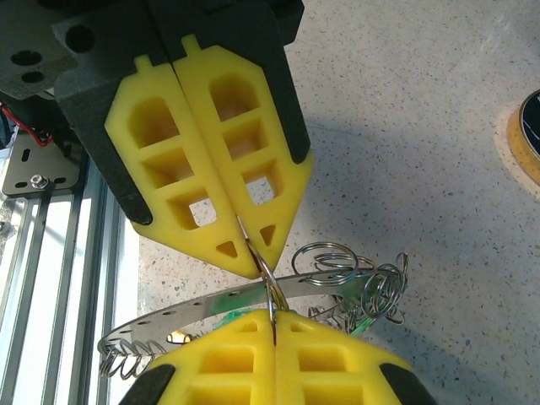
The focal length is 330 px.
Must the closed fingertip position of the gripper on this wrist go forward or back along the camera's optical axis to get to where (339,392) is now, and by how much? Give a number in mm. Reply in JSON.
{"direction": "back", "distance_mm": 34}

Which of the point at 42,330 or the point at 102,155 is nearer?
the point at 102,155

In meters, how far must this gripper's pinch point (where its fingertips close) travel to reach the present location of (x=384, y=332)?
0.197

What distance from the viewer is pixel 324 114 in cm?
36.5

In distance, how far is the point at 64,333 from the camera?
0.254 metres

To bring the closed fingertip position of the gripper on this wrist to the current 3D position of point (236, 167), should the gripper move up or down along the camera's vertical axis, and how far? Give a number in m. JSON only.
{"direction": "up", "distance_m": 0.044}

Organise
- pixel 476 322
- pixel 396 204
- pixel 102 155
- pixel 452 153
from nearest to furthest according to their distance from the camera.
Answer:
1. pixel 102 155
2. pixel 476 322
3. pixel 396 204
4. pixel 452 153

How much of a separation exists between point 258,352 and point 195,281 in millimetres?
216

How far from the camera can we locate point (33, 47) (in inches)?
3.14

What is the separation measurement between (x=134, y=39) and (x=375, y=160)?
0.975 feet

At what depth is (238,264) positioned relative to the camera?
0.092 meters

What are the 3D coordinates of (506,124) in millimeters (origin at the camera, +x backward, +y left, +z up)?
(-364, -262, 91)

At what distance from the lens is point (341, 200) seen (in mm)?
314

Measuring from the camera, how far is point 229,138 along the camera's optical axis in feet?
0.277

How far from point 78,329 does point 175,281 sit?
0.081 meters

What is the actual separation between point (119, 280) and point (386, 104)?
32.9 centimetres

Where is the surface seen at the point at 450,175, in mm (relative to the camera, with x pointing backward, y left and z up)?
(-330, -181, 31)

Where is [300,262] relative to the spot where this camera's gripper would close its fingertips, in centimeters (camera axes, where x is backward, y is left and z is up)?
(-19.2, -2.4, -1.4)

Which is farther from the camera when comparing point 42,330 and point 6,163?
point 6,163

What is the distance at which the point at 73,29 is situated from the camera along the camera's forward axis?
7.2 centimetres

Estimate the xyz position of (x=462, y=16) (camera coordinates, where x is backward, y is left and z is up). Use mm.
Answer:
(-459, -269, 266)

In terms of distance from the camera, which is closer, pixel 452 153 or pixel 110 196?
pixel 110 196

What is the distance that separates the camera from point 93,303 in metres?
0.268

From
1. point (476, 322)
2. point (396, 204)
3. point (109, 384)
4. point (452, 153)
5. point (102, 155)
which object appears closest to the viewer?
point (102, 155)

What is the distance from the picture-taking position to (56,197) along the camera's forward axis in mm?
309

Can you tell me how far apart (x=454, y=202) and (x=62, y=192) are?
1.222ft

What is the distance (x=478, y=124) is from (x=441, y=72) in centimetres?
8.7
